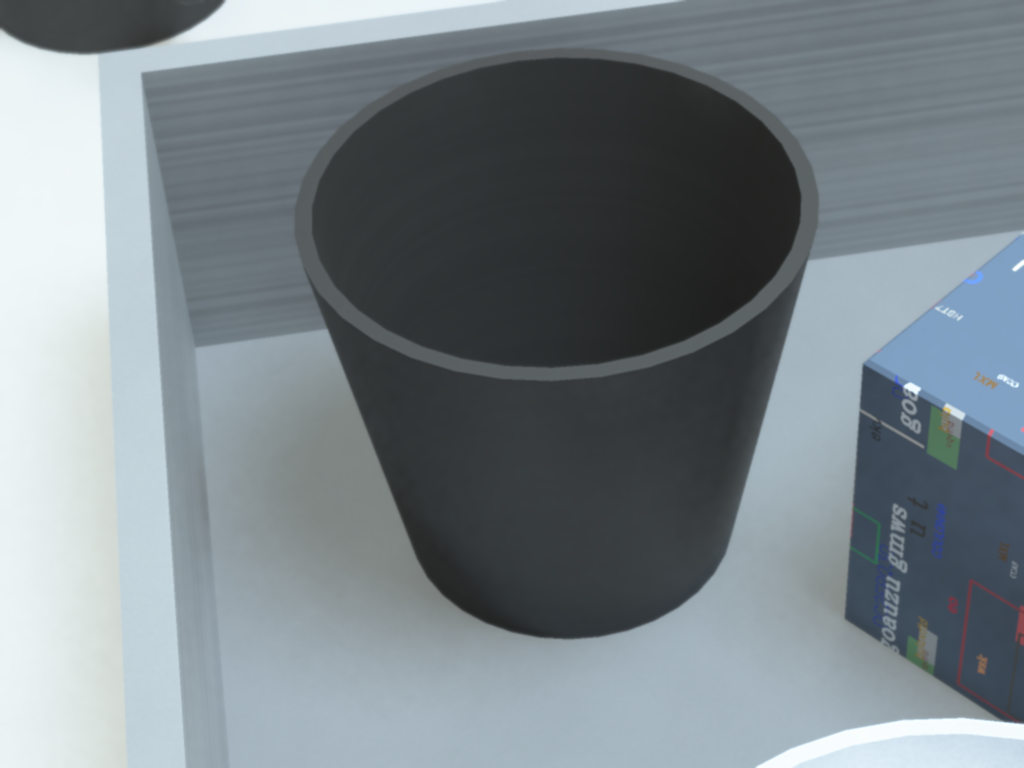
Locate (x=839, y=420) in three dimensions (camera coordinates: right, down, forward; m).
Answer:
(0.066, 0.007, 0.469)

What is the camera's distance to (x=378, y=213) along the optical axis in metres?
0.427

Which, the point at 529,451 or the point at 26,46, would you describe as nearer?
the point at 529,451

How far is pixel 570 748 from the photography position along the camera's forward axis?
0.412m

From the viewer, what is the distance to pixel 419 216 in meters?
0.436

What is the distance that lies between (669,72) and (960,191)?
0.332 ft

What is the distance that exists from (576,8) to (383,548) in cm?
11.2

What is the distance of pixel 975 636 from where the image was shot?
40.3 cm

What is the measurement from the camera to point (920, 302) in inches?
19.42

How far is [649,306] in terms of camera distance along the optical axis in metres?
0.454

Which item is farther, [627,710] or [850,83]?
[850,83]

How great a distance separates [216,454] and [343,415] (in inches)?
1.08

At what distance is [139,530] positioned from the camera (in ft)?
1.171

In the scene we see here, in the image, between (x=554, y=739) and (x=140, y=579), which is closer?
(x=140, y=579)

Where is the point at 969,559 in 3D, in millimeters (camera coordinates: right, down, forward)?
(78, 30, 392)

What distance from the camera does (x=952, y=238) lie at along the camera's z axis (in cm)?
50.7

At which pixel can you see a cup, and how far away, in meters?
(555, 271), 0.455 meters
